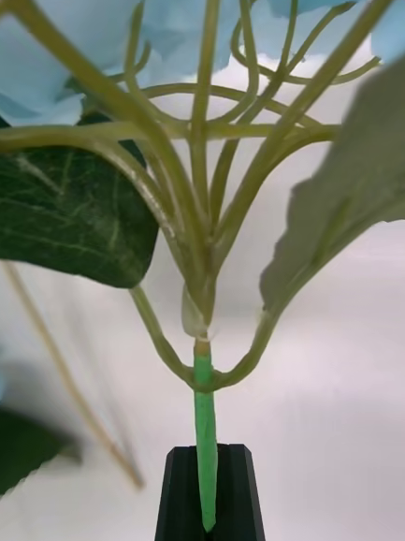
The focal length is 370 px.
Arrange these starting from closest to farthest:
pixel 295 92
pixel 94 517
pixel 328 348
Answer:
pixel 295 92, pixel 328 348, pixel 94 517

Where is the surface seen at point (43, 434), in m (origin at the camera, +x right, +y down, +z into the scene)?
(-0.092, 0.095, 0.209)

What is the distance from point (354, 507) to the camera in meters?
0.207

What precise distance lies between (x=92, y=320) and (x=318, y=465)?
15.0 cm

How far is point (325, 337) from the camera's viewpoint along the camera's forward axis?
0.187 meters

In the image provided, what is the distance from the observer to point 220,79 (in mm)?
149

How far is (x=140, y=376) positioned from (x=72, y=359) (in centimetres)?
4.0

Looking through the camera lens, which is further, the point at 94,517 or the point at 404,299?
the point at 94,517

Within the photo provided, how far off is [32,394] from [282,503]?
16.0 cm

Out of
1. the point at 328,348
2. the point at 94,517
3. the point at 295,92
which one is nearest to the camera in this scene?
the point at 295,92

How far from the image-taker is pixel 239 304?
18.9 centimetres

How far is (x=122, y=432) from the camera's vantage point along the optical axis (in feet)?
0.704

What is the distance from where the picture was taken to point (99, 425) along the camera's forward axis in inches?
8.47

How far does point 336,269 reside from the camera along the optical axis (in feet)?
0.587

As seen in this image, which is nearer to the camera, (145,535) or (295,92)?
(295,92)

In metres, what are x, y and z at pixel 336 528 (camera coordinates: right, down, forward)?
(0.078, 0.151, 0.211)

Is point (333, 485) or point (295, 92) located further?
point (333, 485)

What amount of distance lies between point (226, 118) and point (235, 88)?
12 millimetres

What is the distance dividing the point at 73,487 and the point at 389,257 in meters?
0.228

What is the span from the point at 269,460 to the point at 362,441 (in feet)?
0.169

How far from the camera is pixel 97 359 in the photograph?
20.6 cm

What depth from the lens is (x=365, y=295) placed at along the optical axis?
180 mm

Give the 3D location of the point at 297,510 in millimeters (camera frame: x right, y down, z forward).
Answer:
(56, 140, 212)
